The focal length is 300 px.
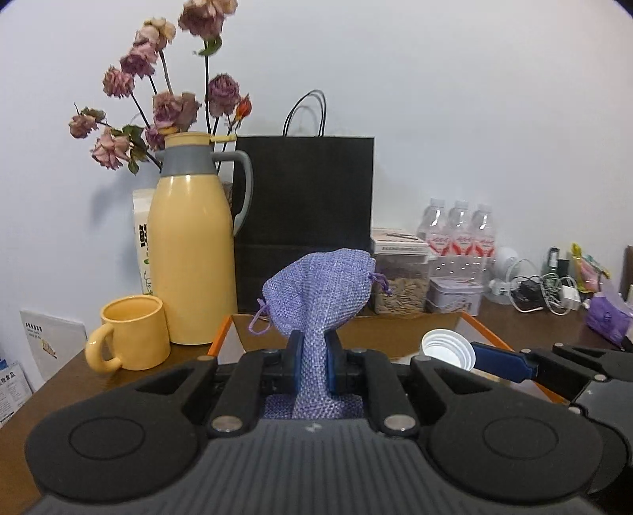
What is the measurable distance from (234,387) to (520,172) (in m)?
0.803

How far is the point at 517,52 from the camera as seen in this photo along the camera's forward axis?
1.664 ft

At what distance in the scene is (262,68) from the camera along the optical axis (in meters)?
0.547

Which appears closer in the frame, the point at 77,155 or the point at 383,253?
the point at 383,253

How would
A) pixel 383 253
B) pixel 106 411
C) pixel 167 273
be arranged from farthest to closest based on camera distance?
1. pixel 383 253
2. pixel 167 273
3. pixel 106 411

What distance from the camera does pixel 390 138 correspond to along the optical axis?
589mm

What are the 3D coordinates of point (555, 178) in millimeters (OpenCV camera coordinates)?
(673, -240, 595)

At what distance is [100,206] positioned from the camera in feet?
2.045

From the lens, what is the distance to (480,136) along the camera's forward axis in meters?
0.579

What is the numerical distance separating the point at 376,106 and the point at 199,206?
43.7cm

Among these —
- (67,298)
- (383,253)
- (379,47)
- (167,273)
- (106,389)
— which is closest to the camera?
(106,389)

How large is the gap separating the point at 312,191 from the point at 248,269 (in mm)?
185

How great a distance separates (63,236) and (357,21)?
0.980 m

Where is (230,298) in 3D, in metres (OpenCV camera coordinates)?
(-0.132, 0.053, 0.452)

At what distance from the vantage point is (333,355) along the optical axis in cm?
10.6

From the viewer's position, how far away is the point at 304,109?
1.874 ft

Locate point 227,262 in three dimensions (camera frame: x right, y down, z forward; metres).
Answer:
(-0.132, -0.004, 0.434)

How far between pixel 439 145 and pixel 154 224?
59.4 cm

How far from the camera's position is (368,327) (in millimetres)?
383

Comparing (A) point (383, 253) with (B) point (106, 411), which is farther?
(A) point (383, 253)

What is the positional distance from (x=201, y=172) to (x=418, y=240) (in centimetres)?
37.2

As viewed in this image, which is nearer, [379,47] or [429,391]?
[429,391]

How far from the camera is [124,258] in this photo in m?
0.656
